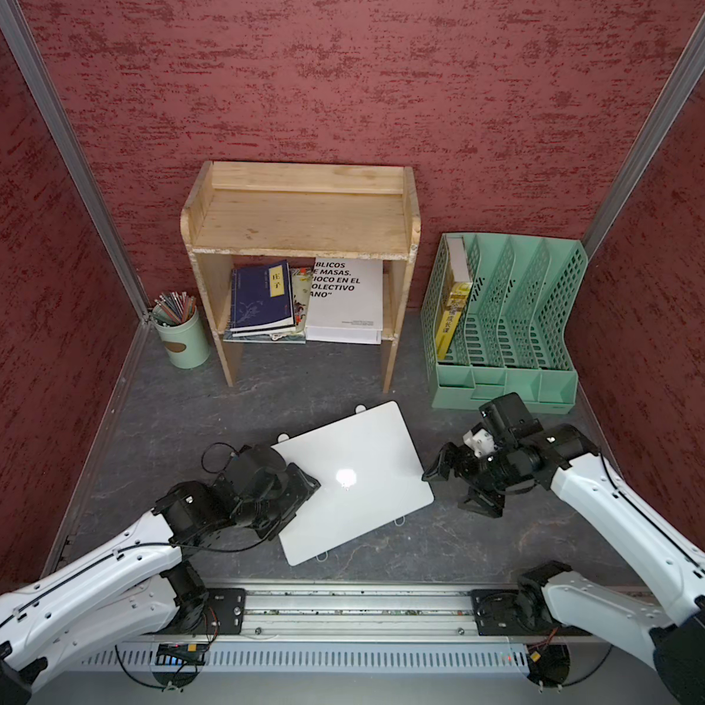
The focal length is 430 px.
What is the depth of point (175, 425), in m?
0.999
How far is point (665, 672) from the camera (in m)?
0.443
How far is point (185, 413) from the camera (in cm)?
101.6
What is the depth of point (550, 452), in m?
0.550
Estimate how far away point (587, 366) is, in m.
1.119
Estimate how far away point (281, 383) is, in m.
1.071
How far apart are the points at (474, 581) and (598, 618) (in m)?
0.271
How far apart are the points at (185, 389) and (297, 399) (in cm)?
28.4
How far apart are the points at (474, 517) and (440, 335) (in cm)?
41.3
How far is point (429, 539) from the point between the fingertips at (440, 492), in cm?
13.4
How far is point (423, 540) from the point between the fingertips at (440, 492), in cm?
13.7
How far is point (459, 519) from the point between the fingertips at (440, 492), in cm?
14.0
